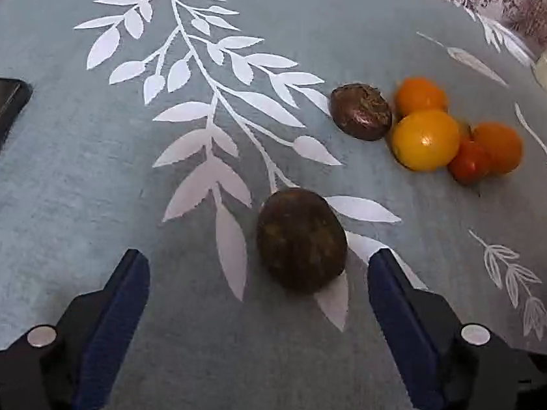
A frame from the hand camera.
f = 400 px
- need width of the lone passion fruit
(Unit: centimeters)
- 3.7 cm
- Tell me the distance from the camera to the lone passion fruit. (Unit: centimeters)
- 15.0 cm
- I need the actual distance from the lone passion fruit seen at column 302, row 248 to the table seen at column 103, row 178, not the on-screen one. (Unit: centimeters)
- 9.7 cm
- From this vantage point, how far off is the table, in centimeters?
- 17.9 cm
